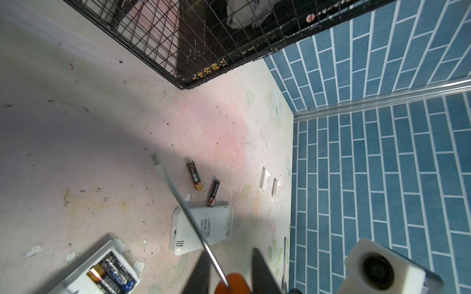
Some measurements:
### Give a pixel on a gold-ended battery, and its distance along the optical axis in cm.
(195, 175), 24.5 cm

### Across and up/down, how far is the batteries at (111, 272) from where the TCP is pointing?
Left by 10.8 cm, then down by 6.6 cm.

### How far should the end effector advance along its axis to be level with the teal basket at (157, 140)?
Not found.

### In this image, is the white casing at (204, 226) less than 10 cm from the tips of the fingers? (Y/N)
N.

